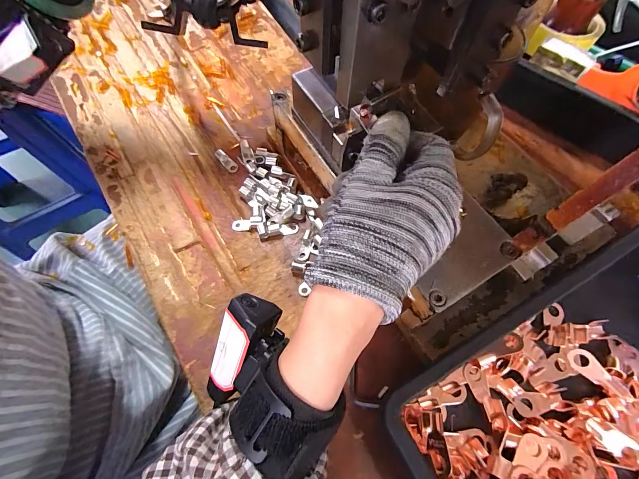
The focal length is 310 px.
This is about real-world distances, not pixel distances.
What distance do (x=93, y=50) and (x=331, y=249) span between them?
0.521m

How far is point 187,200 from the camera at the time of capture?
1.090ft

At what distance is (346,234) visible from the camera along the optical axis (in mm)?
148

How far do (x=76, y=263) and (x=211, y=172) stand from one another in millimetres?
225

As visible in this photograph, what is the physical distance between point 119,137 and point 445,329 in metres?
0.420

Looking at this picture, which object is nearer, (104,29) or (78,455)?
(78,455)

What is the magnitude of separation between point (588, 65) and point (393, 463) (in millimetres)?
434

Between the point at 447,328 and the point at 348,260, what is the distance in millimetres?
170

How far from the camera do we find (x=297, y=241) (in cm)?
31.4

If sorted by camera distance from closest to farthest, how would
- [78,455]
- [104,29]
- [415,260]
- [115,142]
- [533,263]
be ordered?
[415,260] < [533,263] < [78,455] < [115,142] < [104,29]

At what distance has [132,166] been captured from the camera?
35.0 centimetres

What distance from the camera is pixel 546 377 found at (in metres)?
0.255

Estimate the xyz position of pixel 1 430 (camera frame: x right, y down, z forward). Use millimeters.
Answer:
(-177, 106, 171)

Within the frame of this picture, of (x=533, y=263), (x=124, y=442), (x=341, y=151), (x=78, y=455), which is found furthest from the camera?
(x=124, y=442)

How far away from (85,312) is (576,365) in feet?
1.660

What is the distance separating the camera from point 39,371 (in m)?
0.209

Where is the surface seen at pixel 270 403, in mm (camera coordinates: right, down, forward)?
(-25, 82, 154)

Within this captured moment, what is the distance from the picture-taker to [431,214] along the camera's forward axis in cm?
14.8

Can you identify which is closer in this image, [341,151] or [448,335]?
[341,151]

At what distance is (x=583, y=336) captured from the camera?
0.270 m

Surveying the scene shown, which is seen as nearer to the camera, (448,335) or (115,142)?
(448,335)

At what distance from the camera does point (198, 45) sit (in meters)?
0.456

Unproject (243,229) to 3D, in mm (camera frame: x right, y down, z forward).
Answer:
(-79, -10, 318)
